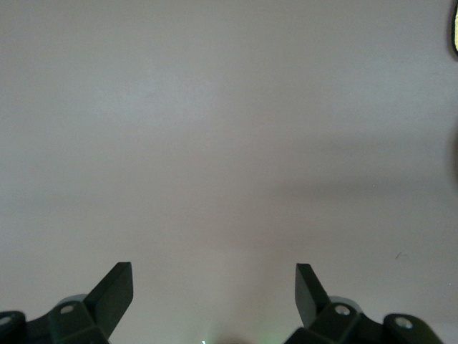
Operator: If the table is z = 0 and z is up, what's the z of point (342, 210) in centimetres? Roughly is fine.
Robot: approximately 0 centimeters
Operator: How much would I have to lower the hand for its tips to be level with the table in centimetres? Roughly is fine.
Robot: approximately 45 centimeters
